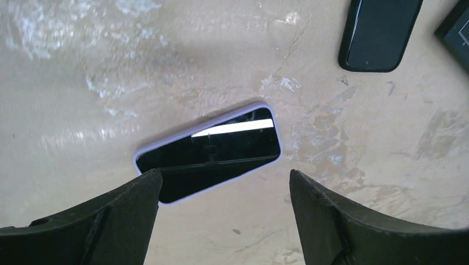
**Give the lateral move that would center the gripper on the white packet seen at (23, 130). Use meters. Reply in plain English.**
I don't see a white packet.

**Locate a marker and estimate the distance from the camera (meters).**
The camera can't see the marker from here.

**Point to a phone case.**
(280, 142)

